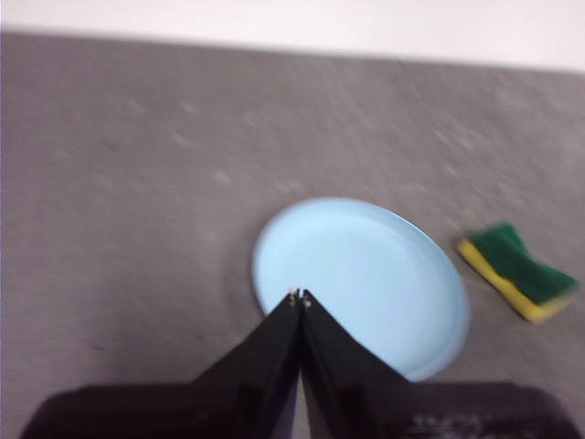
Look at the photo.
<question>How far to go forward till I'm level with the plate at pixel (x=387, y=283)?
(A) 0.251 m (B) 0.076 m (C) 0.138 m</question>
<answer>(A)</answer>
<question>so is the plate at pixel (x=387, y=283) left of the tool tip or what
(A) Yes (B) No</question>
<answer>(B)</answer>
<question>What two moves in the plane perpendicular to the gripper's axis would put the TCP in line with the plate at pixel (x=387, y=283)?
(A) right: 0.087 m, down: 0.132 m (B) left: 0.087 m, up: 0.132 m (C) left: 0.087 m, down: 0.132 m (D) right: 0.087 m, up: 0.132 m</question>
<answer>(A)</answer>
